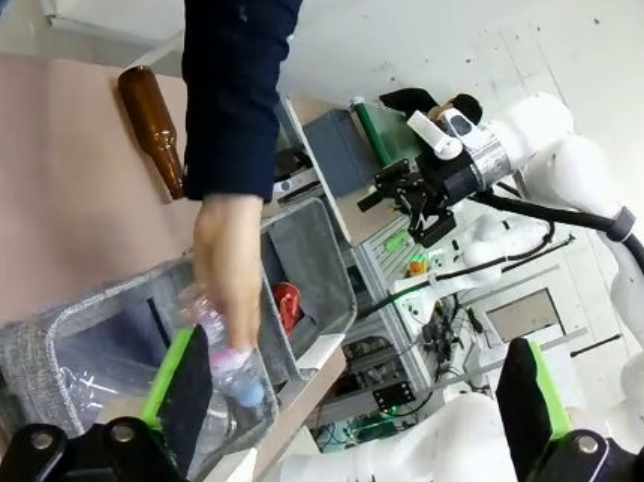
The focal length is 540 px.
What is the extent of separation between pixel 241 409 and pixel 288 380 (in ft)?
0.470

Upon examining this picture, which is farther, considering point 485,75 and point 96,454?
point 485,75

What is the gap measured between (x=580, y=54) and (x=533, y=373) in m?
2.575

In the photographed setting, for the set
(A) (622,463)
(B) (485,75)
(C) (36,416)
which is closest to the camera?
(A) (622,463)

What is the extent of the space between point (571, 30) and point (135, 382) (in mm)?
2480

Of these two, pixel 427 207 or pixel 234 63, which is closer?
pixel 234 63

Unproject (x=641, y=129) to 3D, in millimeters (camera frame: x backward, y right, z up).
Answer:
(-2124, 1444, 486)

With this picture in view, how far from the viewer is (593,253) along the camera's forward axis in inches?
87.57

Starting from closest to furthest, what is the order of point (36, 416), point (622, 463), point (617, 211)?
point (622, 463), point (36, 416), point (617, 211)

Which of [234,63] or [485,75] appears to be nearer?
[234,63]

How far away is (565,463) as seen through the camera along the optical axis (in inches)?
3.44

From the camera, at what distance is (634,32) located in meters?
2.119

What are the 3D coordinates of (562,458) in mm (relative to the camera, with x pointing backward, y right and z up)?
(-89, 44, -41)

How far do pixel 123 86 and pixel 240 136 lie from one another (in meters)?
0.340

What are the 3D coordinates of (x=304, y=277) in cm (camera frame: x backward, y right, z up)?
(-84.6, -2.7, -5.7)

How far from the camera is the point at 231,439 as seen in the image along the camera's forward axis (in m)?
0.579

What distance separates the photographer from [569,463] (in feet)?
0.285

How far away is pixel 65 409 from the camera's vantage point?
333mm

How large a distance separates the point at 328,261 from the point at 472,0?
2.154m

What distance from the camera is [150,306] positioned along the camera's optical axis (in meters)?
0.602

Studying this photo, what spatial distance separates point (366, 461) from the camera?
2.780 feet

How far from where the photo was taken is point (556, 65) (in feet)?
7.553

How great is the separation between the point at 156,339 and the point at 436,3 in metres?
2.451
